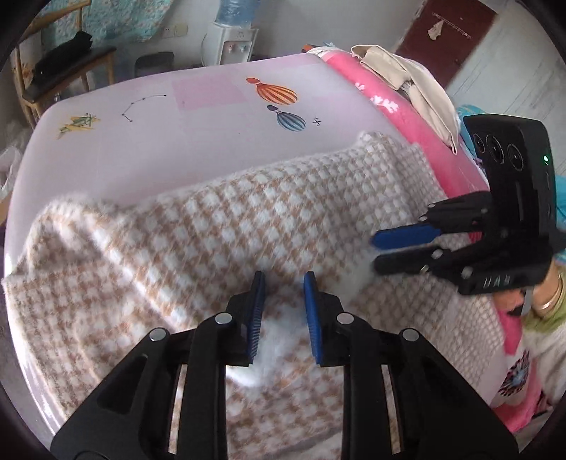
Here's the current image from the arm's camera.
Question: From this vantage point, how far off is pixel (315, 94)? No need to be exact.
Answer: 31 cm

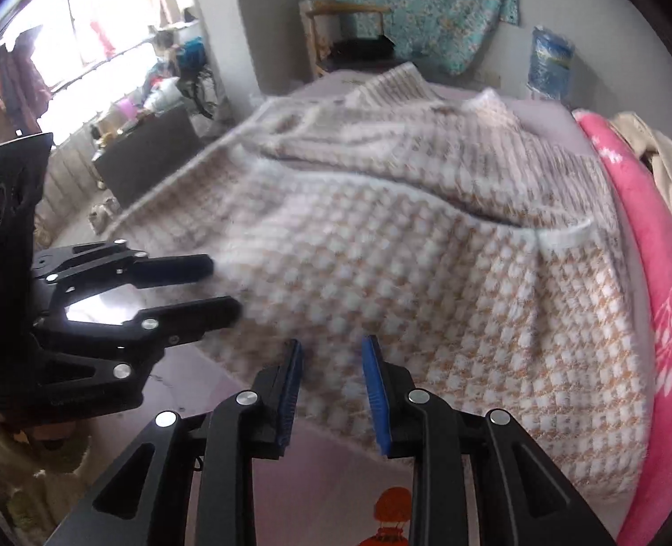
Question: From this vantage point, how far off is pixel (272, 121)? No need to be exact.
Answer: 32 cm

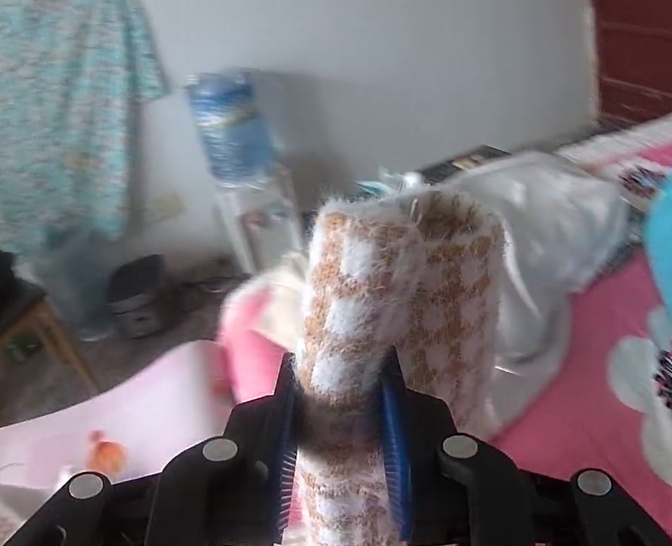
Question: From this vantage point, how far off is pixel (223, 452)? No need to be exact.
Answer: 7 cm

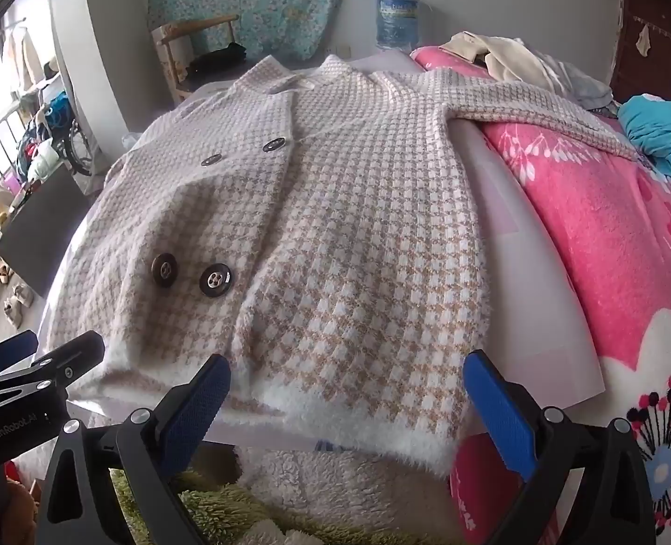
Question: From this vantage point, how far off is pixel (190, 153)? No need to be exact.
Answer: 34 cm

